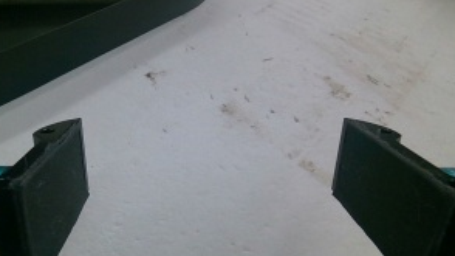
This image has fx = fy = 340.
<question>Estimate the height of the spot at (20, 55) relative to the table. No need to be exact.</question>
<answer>approximately 2 cm</answer>
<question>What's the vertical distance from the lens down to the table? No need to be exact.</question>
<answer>approximately 13 cm</answer>
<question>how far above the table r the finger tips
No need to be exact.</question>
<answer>approximately 4 cm</answer>
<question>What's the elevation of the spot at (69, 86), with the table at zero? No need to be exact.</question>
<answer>approximately 0 cm</answer>
